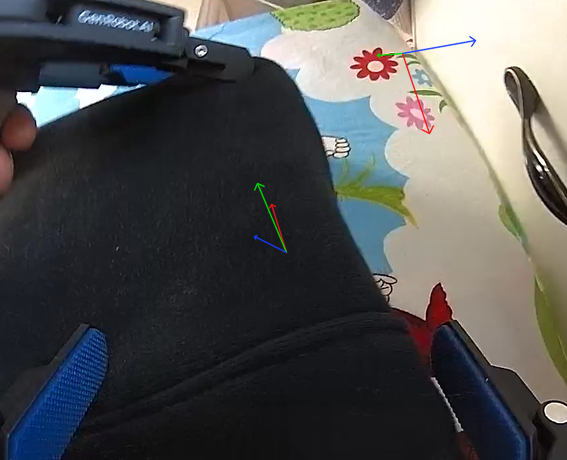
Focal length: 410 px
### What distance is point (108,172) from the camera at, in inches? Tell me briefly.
About 6.2 in.

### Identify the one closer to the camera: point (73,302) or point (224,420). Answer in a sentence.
That would be point (224,420).

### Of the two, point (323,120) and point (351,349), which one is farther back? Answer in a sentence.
That's point (323,120).

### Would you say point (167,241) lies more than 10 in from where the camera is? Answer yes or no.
No.

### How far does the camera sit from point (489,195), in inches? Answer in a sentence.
Its depth is about 7.9 in.

